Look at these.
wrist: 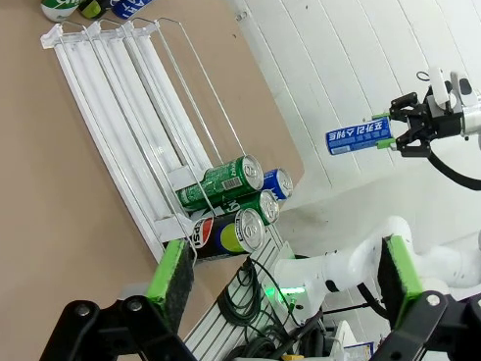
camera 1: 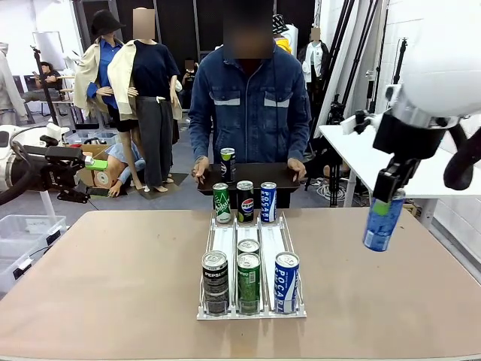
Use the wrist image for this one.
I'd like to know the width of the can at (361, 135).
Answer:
4.9 centimetres
